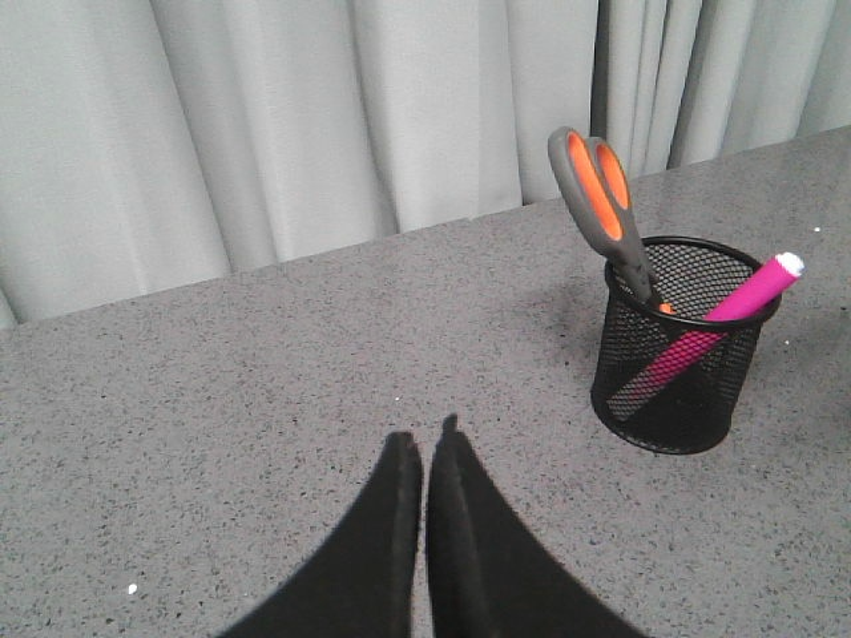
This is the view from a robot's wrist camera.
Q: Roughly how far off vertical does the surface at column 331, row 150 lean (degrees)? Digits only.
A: 2
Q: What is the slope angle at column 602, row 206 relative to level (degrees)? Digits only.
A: 50
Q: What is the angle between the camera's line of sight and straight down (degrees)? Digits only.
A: 53
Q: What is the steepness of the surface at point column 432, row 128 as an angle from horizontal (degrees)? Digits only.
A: 88
